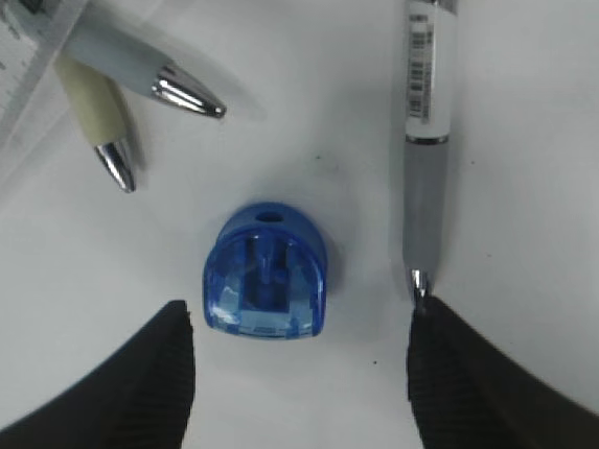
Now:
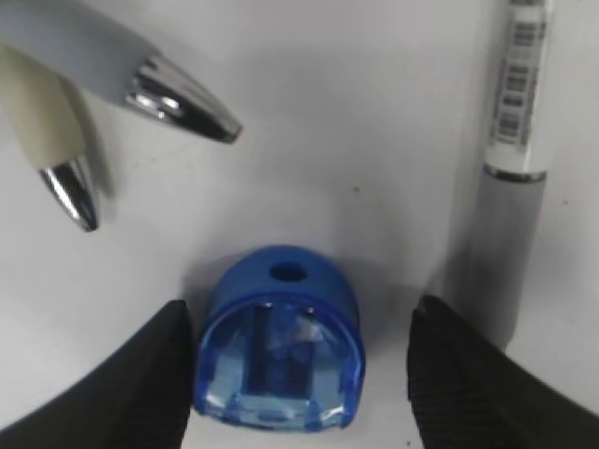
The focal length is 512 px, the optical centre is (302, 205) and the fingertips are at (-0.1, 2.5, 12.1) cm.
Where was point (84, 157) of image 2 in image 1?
[125, 139]
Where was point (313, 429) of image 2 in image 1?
[293, 337]
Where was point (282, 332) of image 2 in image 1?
[266, 260]
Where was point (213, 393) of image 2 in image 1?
[219, 310]
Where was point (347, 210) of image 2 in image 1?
[313, 174]
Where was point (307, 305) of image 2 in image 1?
[282, 238]
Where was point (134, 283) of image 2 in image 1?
[162, 232]
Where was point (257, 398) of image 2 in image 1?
[251, 313]
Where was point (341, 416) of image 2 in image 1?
[312, 326]
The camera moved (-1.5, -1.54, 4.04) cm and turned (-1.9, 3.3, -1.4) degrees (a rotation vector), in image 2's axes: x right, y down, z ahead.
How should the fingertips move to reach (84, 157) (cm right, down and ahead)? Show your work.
Match in image 1: (125, 139)
Lens distortion: small
Corrected for the turn = (125, 139) rotated by (1.9, -3.3, 1.4) degrees = (92, 115)
Disparity in y = 115 − 157 = -42 px
Pixels from centre = 115 − 205 = -90 px
Depth = (focal length × move down − pixels from centre × move ahead) / disparity = (512 × (-1.54) − (-90) × 4.04) / (-42) = (-788.48 − (-363.6)) / (-42) = -424.88 / (-42) = 10.1 cm
Right of the camera = (x − centre x) × depth / focal length = (84 − 302) × 10.1 / 512 = -4.3 cm
Down from the camera = (y − centre y) × depth / focal length = (157 − 205) × 10.1 / 512 = -0.9 cm
Offset = (right, down, depth) − fingertips = (-4.3, -0.9, 10.1) − (-0.1, 2.5, 12.1) = (-4.2, -3.4, -2.0) cm
Between the fingers? no
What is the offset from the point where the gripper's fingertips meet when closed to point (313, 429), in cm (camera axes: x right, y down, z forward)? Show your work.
Match in image 1: (293, 337)
Lens distortion: small
Corrected for the turn = (293, 337) rotated by (1.9, -3.3, 1.4) degrees = (261, 319)
Disparity in y = 319 − 429 = -110 px
Pixels from centre = 319 − 205 = 114 px
Depth = (focal length × move down − pixels from centre × move ahead) / disparity = (512 × (-1.54) − 114 × 4.04) / (-110) = (-788.48 − 460.56) / (-110) = -1249.04 / (-110) = 11.4 cm
Right of the camera = (x − centre x) × depth / focal length = (313 − 302) × 11.4 / 512 = 0.2 cm
Down from the camera = (y − centre y) × depth / focal length = (429 − 205) × 11.4 / 512 = 5.0 cm
Offset = (right, down, depth) − fingertips = (0.2, 5.0, 11.4) − (-0.1, 2.5, 12.1) = (0.3, 2.5, -0.7) cm
Between the fingers? no
